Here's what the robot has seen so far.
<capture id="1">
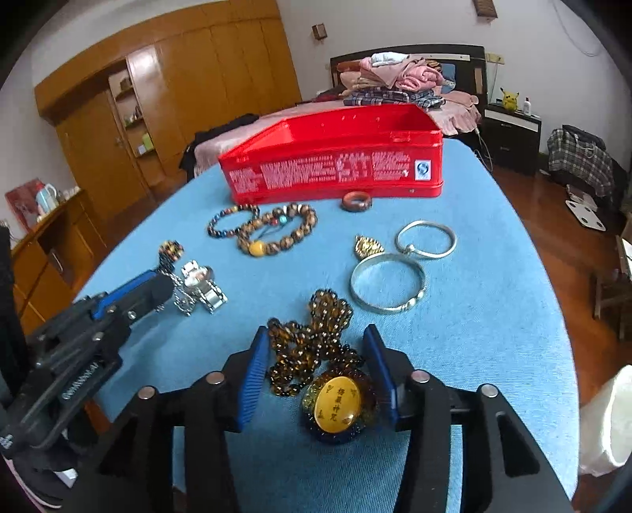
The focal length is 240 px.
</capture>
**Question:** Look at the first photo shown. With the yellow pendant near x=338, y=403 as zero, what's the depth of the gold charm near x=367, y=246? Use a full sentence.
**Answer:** The extra depth of the gold charm near x=367, y=246 over the yellow pendant near x=338, y=403 is 8.7 cm.

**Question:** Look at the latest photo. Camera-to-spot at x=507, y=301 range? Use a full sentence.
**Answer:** Measured from the camera, the spot at x=507, y=301 is 11.5 cm away.

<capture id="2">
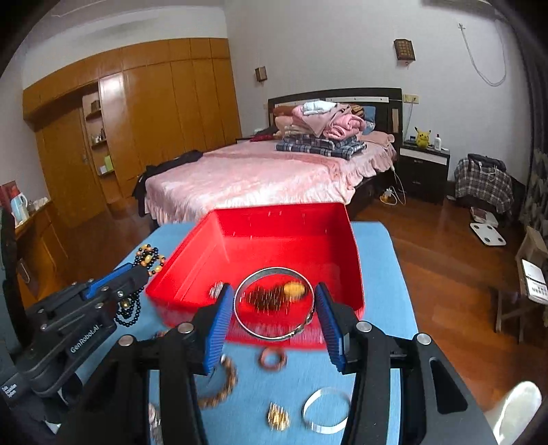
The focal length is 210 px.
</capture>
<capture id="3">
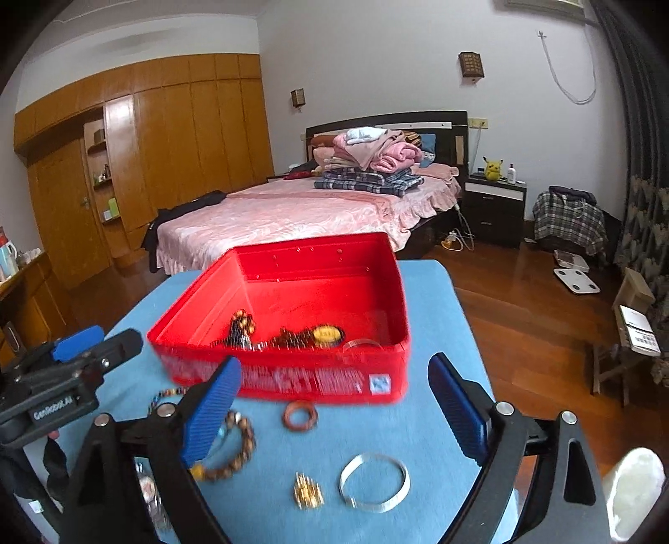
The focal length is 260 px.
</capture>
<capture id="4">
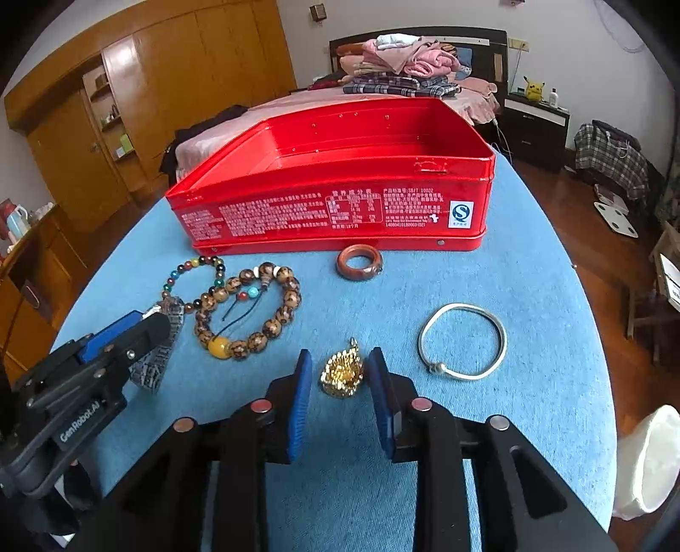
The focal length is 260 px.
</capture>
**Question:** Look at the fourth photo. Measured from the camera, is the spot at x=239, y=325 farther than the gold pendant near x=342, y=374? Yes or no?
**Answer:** Yes

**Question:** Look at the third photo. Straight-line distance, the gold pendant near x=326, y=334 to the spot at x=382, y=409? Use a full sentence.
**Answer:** As the crow flies, the gold pendant near x=326, y=334 to the spot at x=382, y=409 is 10.5 cm.

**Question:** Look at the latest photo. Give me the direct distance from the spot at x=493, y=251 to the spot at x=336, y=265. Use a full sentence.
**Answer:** The Euclidean distance from the spot at x=493, y=251 to the spot at x=336, y=265 measures 11.2 cm.

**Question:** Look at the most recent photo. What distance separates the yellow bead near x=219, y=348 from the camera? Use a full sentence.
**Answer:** The yellow bead near x=219, y=348 lies at roughly 13.6 cm from the camera.

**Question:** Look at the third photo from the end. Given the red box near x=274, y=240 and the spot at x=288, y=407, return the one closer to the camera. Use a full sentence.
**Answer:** Depth-wise, of the red box near x=274, y=240 and the spot at x=288, y=407, the nearer is the spot at x=288, y=407.

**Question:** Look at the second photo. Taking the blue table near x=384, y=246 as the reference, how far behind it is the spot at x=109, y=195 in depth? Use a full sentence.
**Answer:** Depth-wise, the spot at x=109, y=195 exceeds the blue table near x=384, y=246 by 209.8 cm.

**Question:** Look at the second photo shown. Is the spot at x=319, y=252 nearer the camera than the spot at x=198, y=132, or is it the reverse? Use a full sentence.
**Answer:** The spot at x=319, y=252 and the spot at x=198, y=132 differ in depth, and the closer of them is the spot at x=319, y=252.

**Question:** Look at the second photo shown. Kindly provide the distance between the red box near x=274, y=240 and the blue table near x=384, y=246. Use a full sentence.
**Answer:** The blue table near x=384, y=246 lies at a distance from the red box near x=274, y=240 of about 20.2 cm.

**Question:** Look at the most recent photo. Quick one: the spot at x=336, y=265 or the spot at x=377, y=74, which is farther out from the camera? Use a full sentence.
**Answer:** Between the spot at x=377, y=74 and the spot at x=336, y=265, the object deeper in the scene is the spot at x=377, y=74.

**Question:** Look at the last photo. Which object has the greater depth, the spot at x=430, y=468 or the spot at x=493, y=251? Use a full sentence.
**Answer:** Depth comparison of the spot at x=430, y=468 and the spot at x=493, y=251: the farther is the spot at x=493, y=251.

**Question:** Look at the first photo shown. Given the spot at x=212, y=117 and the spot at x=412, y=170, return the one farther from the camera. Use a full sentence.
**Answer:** Comparing the spot at x=412, y=170 and the spot at x=212, y=117, the more distant object is the spot at x=212, y=117.

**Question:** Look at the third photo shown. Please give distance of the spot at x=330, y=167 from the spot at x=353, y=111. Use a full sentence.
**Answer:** The distance of the spot at x=330, y=167 from the spot at x=353, y=111 is about 146.5 cm.

